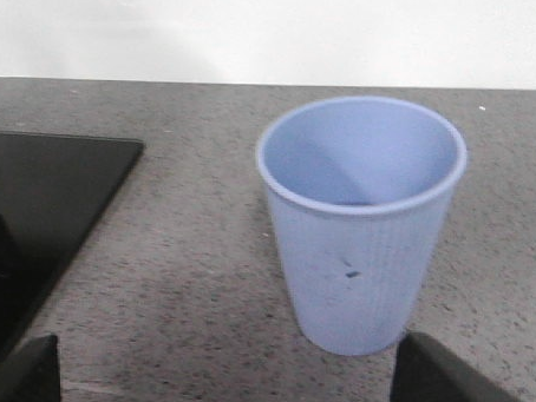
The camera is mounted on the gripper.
- the light blue cup @ (363, 172) measured length: 11 centimetres
- width of the light blue cup @ (363, 172): 7 centimetres
